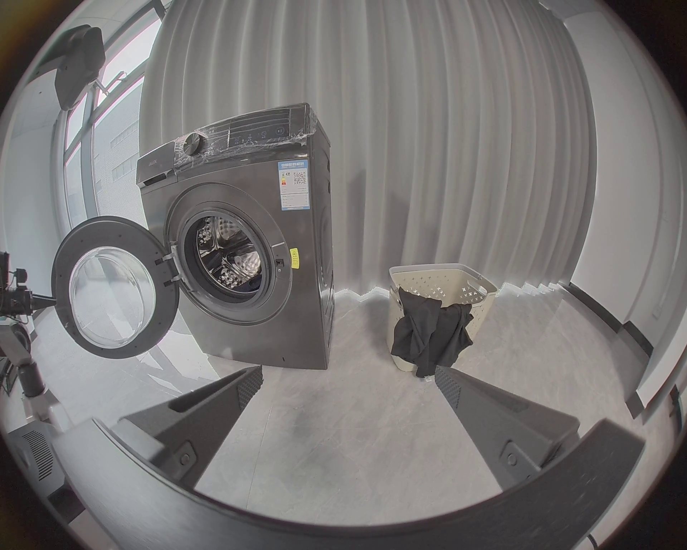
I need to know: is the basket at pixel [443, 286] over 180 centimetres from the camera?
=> No
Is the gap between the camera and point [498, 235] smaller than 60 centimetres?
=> No
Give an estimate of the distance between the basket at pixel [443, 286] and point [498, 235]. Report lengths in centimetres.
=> The estimated distance from point [498, 235] to the basket at pixel [443, 286] is 60.2 centimetres.
